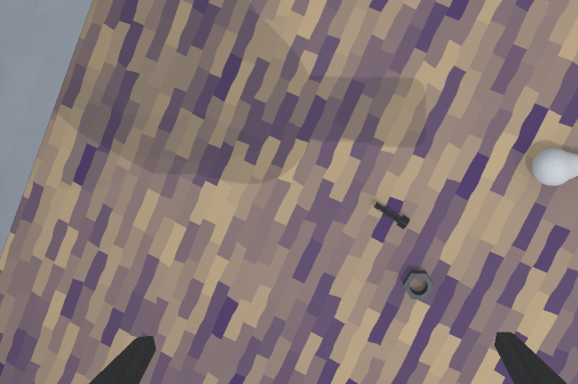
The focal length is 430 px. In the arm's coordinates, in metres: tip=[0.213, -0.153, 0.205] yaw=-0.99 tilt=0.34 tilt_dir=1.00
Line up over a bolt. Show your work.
Bolt: pixel (393, 215)
Going straight down, the gripper lands at: (361, 232)
Gap right in the image ≈ 0.020 m
Gap up in the image ≈ 0.012 m
Image right, in the arm's axes = (cos(yaw), sin(yaw)) = (cos(-0.99), sin(-0.99)) = (0.549, -0.836)
Image up, in the arm's axes = (-sin(yaw), cos(yaw)) = (0.836, 0.549)
Move = gap right × image right + gap up × image up = 0.020 × (0.549, -0.836) + 0.012 × (0.836, 0.549) = (0.021, -0.010) m
Goal = tip + move = (0.213, -0.153) + (0.021, -0.010) = (0.234, -0.163) m
Length of the move = √(0.021² + (-0.010)²) = 0.023 m
Lined up to begin with (within 0.02 m)? 0.023 ≥ 0.02, so no
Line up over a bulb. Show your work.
Bulb: pixel (564, 166)
Going straight down, the gripper lands at: (361, 232)
Gap right in the image ≈ 0.112 m
Gap up in the image ≈ 0.043 m
Image right, in the arm's axes = (cos(yaw), sin(yaw)) = (cos(-0.99), sin(-0.99)) = (0.549, -0.836)
Image up, in the arm's axes = (-sin(yaw), cos(yaw)) = (0.836, 0.549)
Move = gap right × image right + gap up × image up = 0.112 × (0.549, -0.836) + 0.043 × (0.836, 0.549) = (0.097, -0.070) m
Goal = tip + move = (0.213, -0.153) + (0.097, -0.070) = (0.310, -0.223) m
Length of the move = √(0.097² + (-0.070)²) = 0.120 m
Lined up to begin with (within 0.02 m)? 0.120 ≥ 0.02, so no
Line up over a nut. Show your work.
Nut: pixel (421, 293)
Going straight down, the gripper lands at: (361, 232)
Gap right in the image ≈ 0.037 m
Gap up in the image ≈ -0.036 m
Image right, in the arm's axes = (cos(yaw), sin(yaw)) = (cos(-0.99), sin(-0.99)) = (0.549, -0.836)
Image up, in the arm's axes = (-sin(yaw), cos(yaw)) = (0.836, 0.549)
Move = gap right × image right + gap up × image up = 0.037 × (0.549, -0.836) + (-0.036) × (0.836, 0.549) = (-0.010, -0.051) m
Goal = tip + move = (0.213, -0.153) + (-0.010, -0.051) = (0.203, -0.204) m
Length of the move = √((-0.010)² + (-0.051)²) = 0.052 m
Lined up to begin with (within 0.02 m)? 0.052 ≥ 0.02, so no
